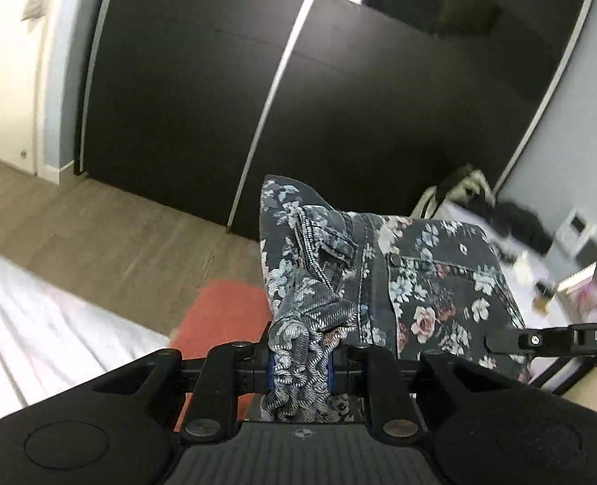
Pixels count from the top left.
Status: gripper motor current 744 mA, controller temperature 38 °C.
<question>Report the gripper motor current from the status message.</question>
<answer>The gripper motor current is 744 mA.</answer>
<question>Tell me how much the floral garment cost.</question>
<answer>Can't tell from the photo.</answer>
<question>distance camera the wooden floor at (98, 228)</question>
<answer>1.111m</answer>
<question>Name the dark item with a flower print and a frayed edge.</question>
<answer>A floral denim garment.</answer>
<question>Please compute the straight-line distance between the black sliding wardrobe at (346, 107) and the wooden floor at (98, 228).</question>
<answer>0.971m</answer>
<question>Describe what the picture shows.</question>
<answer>A black gripper holds up a dark floral denim garment in a room with a wooden floor, large black sliding doors, a white-covered surface on the left and a cluttered table on the right.</answer>
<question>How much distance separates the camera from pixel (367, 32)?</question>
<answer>0.854m</answer>
